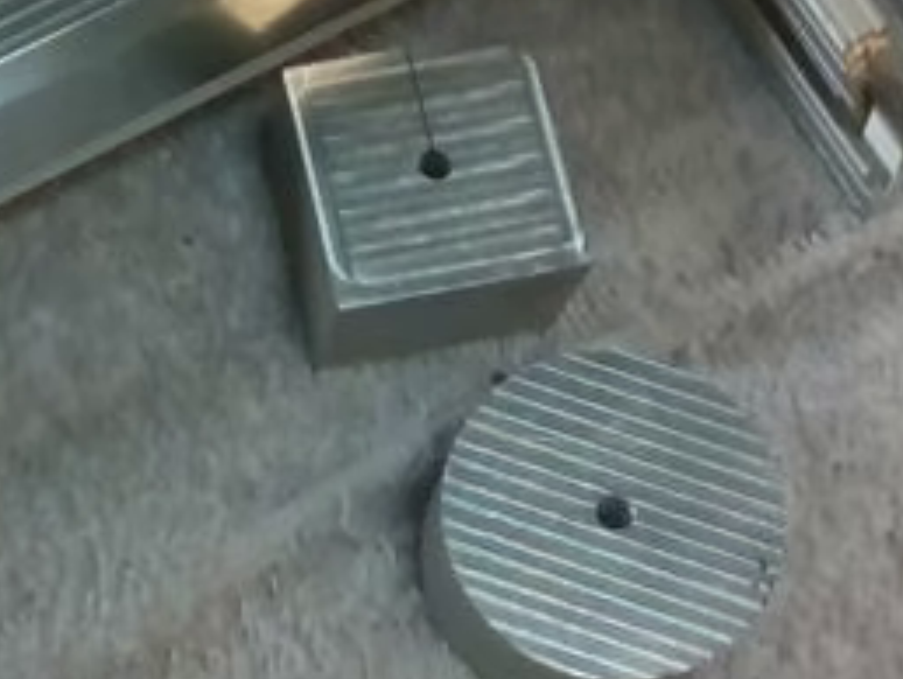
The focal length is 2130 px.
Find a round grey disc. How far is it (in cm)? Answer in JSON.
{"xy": [600, 554], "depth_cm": 30.2}
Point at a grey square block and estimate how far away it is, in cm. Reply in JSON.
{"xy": [421, 187], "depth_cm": 31.6}
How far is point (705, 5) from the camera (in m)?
0.36
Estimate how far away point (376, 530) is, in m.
0.33
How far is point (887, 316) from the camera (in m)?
0.34
